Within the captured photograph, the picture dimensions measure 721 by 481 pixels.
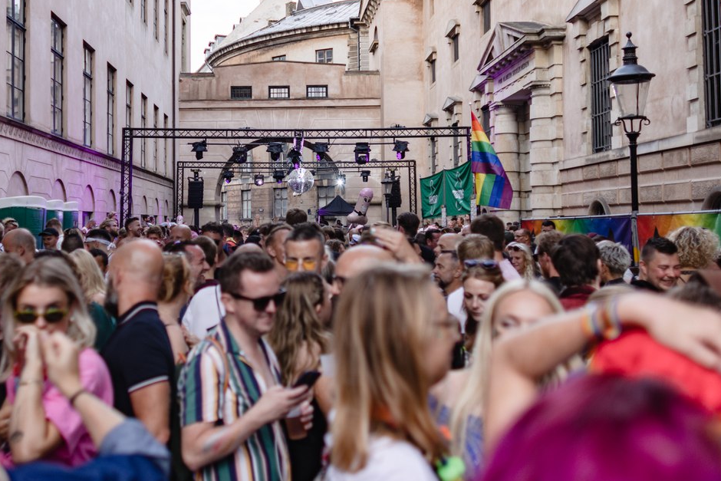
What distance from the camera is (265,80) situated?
43.5 metres

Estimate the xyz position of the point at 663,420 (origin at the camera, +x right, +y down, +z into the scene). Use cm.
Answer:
(41, 24, 118)

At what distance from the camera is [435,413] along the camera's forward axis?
3039 mm

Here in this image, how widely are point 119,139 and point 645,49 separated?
17.6m

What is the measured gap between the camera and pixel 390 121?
4077cm

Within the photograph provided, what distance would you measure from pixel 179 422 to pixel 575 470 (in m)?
2.82

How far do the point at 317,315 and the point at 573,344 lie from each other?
2475 mm

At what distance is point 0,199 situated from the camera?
12.5 metres

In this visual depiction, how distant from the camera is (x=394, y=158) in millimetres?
40646

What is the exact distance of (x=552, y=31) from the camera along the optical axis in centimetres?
1877

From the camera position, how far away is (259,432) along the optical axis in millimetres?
3284

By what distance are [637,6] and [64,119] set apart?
1312cm

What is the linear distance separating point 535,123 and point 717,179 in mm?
7963

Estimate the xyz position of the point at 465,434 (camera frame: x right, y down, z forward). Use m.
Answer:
(0.33, 0.62, 2.71)

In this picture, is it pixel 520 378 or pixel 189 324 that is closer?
pixel 520 378

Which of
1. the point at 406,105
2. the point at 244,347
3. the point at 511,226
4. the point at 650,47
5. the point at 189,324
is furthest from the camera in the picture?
the point at 406,105

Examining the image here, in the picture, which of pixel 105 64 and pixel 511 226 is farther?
pixel 105 64

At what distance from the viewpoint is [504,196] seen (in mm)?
14162

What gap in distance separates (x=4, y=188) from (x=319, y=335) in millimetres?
12679

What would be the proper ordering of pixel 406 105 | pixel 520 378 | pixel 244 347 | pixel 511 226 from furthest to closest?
pixel 406 105 > pixel 511 226 > pixel 244 347 > pixel 520 378

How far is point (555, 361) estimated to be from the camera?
196cm

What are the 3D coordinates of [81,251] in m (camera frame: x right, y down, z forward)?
(-2.18, 0.09, 6.17)

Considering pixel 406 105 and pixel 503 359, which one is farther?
pixel 406 105
